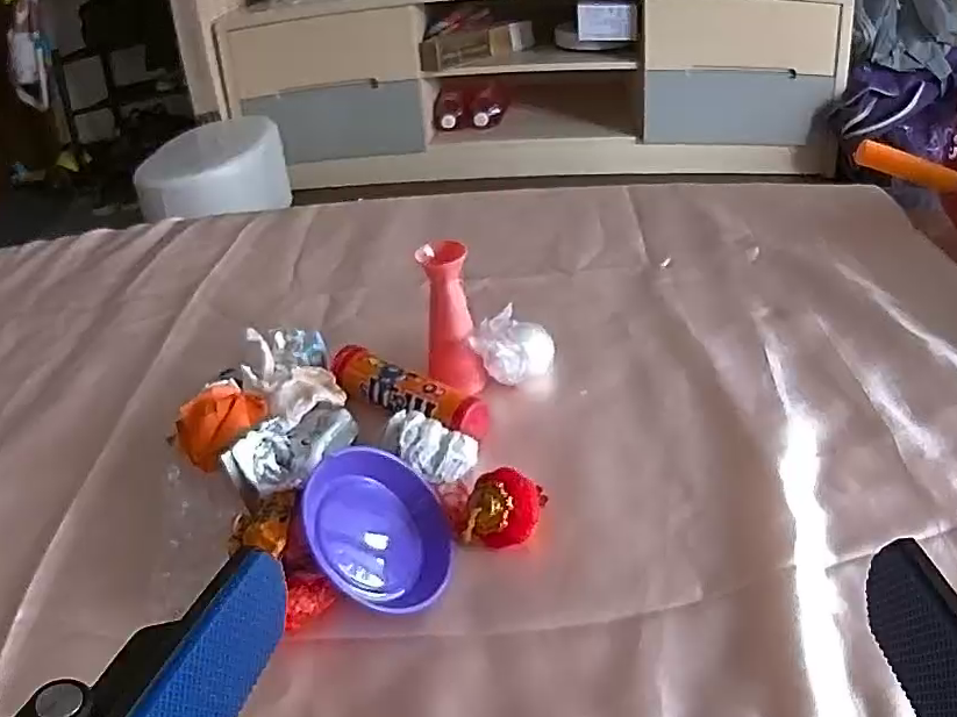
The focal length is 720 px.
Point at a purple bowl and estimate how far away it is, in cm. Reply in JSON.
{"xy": [376, 530], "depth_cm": 30.8}
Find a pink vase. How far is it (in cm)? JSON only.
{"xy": [454, 361], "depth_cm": 40.5}
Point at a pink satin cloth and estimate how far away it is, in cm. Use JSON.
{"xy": [654, 703], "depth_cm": 25.7}
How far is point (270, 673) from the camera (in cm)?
26.7
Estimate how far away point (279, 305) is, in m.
0.502
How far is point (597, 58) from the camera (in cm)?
155.4
